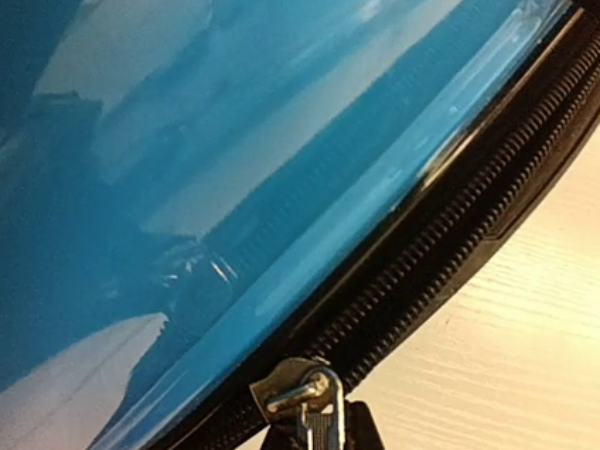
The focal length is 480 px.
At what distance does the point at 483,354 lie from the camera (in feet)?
0.675

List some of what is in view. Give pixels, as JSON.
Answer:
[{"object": "black zipper band", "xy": [493, 201]}]

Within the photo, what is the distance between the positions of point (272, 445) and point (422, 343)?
0.145 metres

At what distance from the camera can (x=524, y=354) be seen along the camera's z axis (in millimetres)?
204

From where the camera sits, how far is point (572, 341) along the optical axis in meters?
0.202

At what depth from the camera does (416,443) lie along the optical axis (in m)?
0.202

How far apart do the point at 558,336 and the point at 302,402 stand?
0.172 metres

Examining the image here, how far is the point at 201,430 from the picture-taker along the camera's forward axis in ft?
0.310

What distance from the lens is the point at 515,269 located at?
0.211m

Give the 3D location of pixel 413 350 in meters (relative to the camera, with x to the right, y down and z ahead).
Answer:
(0.051, 0.057, 0.210)

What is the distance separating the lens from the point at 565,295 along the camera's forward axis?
0.206m

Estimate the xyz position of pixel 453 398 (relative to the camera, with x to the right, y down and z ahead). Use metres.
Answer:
(0.069, 0.080, 0.204)

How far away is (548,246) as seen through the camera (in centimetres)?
21.1

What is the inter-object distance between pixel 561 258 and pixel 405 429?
109 millimetres
